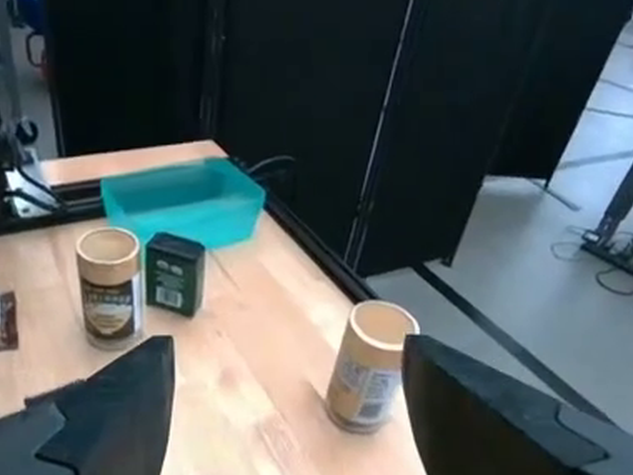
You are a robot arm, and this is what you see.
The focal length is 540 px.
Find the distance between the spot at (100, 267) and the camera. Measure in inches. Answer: roughly 17.8 inches
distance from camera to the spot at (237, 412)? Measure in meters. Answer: roughly 0.480 meters
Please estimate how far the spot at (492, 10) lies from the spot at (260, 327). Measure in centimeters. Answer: roughly 139.5 centimeters
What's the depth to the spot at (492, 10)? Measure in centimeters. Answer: roughly 163.1 centimeters
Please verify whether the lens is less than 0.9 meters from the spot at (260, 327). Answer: yes
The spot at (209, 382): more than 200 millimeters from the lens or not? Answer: yes
